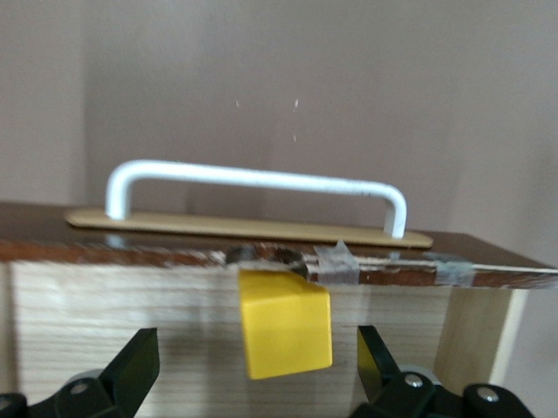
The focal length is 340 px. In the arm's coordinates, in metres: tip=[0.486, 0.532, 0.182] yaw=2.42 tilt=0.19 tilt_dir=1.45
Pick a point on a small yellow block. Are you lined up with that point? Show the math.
Small yellow block: pixel (285, 309)
Going straight down, the gripper lands at: (258, 328)
Gap right in the picture ≈ 0.013 m
Gap up in the picture ≈ 0.009 m
Picture right, in the arm's axes = (cos(yaw), sin(yaw)) = (cos(2.42), sin(2.42)) = (-0.751, 0.661)
Picture up, in the arm's axes = (-sin(yaw), cos(yaw)) = (-0.661, -0.751)
Move = gap right · picture right + gap up · picture up = 0.013 · (-0.751, 0.661) + 0.009 · (-0.661, -0.751) = (-0.016, 0.002) m
Target = tip + move = (0.486, 0.532) + (-0.016, 0.002) = (0.470, 0.534) m
Distance to move = √((-0.016)² + 0.002²) = 0.016 m
Lined up (within 0.02 m)? 0.016 < 0.02, so yes
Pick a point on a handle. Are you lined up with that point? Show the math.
Handle: pixel (131, 171)
Going straight down, the gripper lands at: (258, 328)
Gap right in the picture ≈ -0.060 m
Gap up in the picture ≈ 0.075 m
Picture right, in the arm's axes = (cos(yaw), sin(yaw)) = (cos(2.42), sin(2.42)) = (-0.751, 0.661)
Picture up, in the arm's axes = (-sin(yaw), cos(yaw)) = (-0.661, -0.751)
Move = gap right · picture right + gap up · picture up = -0.060 · (-0.751, 0.661) + 0.075 · (-0.661, -0.751) = (-0.005, -0.096) m
Target = tip + move = (0.486, 0.532) + (-0.005, -0.096) = (0.481, 0.436) m
Distance to move = √((-0.005)² + (-0.096)²) = 0.096 m
Lined up (within 0.02 m)? 0.096 ≥ 0.02, so no
